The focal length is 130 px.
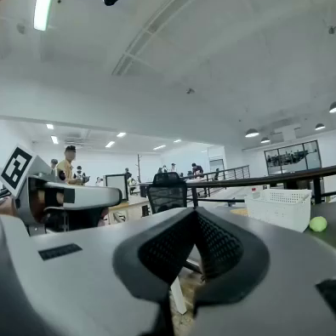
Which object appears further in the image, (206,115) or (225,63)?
(206,115)

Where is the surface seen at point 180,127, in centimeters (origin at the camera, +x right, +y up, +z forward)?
(35.6, 121.2, 365.6)

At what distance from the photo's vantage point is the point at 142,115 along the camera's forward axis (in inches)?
116.26

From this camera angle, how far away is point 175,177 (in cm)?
164.3

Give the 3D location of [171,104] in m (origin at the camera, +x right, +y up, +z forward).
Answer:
(0.044, 1.794, 3.341)

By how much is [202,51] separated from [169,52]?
0.68 m

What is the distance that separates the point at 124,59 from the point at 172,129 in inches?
82.76

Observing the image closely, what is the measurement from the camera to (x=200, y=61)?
7.088 feet

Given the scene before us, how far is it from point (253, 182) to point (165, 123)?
2.81m

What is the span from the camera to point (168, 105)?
328.5cm

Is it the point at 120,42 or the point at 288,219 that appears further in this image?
the point at 120,42

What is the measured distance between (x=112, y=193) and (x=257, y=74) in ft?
13.09

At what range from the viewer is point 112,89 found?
2444mm

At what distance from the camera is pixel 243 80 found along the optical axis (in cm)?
256.8

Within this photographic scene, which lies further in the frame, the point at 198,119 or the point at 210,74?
the point at 198,119

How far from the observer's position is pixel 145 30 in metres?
1.32

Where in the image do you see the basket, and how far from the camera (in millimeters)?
(281, 208), 470 millimeters

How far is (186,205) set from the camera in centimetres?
159.6
